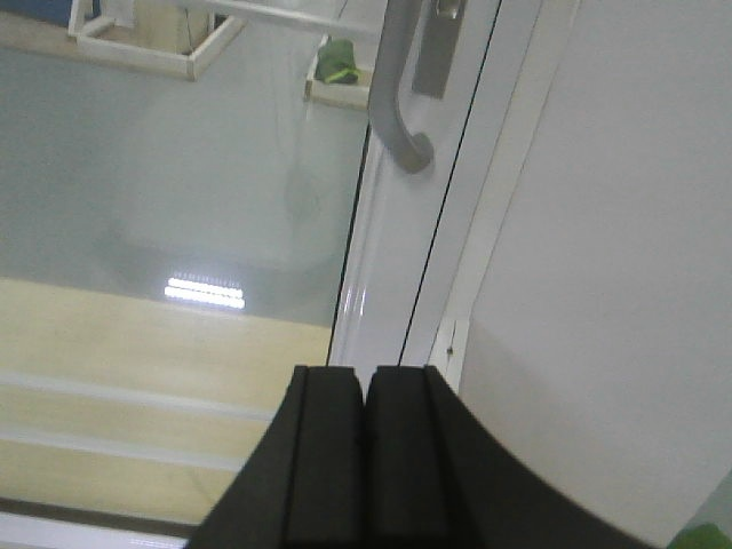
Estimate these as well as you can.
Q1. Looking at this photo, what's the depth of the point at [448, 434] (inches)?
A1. around 3.6 in

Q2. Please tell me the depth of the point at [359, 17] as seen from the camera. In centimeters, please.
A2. around 45.3 cm

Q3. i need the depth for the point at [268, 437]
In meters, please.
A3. around 0.092 m

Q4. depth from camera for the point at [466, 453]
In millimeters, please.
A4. around 85 mm

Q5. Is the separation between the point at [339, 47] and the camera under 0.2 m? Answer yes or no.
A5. no

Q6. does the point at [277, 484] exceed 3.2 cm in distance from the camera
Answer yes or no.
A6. yes

